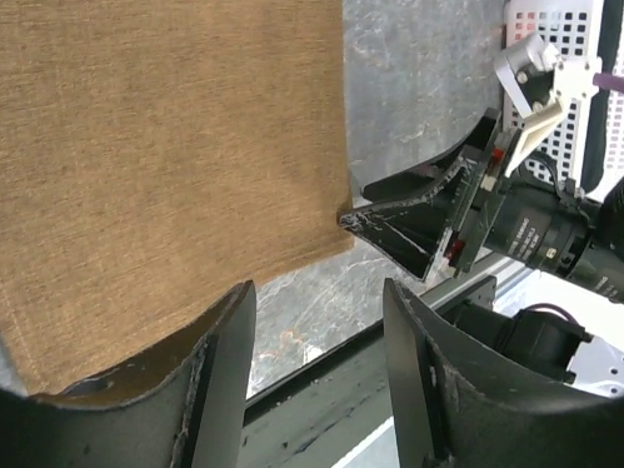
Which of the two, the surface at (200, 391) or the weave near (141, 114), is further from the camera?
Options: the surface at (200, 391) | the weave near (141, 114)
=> the weave near (141, 114)
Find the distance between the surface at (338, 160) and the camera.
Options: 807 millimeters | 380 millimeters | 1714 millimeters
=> 380 millimeters
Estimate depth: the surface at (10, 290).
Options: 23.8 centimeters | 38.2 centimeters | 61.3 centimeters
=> 23.8 centimeters
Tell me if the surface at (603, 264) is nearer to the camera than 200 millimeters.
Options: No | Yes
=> No
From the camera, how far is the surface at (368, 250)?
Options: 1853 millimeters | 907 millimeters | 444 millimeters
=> 444 millimeters
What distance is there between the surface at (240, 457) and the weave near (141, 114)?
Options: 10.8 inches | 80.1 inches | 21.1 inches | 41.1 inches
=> 10.8 inches
